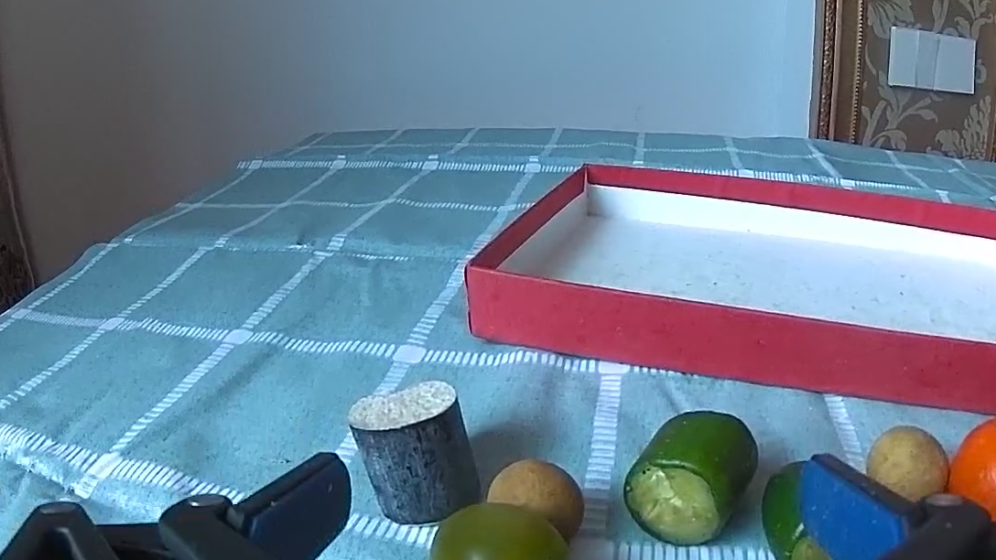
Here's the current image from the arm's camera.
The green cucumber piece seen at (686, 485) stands 1.2 inches high.
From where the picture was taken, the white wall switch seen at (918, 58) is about 35.2 inches away.
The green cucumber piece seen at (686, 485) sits 7.2 inches from the camera.
